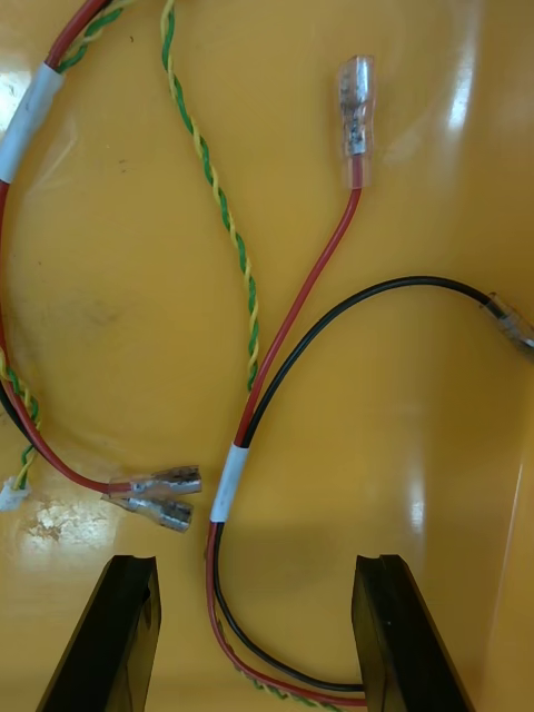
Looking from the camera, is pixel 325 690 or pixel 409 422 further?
pixel 325 690

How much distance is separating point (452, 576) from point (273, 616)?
2.12 inches

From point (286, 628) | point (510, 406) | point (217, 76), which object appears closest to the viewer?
point (217, 76)

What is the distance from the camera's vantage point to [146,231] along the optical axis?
9.6cm

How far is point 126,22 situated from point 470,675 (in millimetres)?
198

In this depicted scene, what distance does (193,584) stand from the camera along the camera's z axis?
12.6 centimetres

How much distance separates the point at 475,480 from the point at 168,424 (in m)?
0.08

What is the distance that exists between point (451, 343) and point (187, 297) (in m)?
0.06

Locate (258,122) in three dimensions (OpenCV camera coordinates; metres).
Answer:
(0.000, -0.048, 0.090)

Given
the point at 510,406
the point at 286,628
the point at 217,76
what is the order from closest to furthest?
the point at 217,76
the point at 510,406
the point at 286,628

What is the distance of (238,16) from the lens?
84 mm

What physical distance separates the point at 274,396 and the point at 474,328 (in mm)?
50

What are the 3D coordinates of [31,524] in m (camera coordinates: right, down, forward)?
(-0.062, 0.046, 0.120)

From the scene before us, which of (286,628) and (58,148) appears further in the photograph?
(286,628)

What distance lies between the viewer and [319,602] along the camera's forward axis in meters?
0.13

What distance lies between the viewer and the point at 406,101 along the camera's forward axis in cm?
8.8

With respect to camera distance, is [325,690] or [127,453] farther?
[325,690]

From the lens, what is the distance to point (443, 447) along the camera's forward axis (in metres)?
0.11

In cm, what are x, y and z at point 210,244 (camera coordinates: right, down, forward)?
(-1.0, -2.5, 9.7)

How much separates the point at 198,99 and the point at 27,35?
0.04 m

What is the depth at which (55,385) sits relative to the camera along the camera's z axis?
10.7 centimetres

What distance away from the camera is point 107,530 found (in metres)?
0.12

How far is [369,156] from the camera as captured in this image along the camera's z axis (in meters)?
0.09
